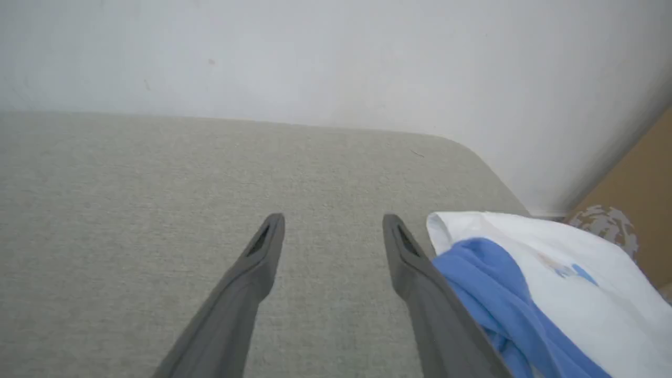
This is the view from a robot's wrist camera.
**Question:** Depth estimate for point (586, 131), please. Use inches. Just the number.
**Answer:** 22.0

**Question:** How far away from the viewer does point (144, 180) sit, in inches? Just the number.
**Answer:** 9.3

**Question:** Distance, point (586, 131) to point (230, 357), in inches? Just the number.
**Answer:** 31.1

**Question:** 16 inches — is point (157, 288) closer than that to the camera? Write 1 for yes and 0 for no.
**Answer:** 1

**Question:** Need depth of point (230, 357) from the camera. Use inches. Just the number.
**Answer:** 2.4

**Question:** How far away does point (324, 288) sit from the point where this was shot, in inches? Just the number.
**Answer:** 7.1

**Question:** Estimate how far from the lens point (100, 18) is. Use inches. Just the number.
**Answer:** 15.7

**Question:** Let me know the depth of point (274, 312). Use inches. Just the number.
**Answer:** 6.4

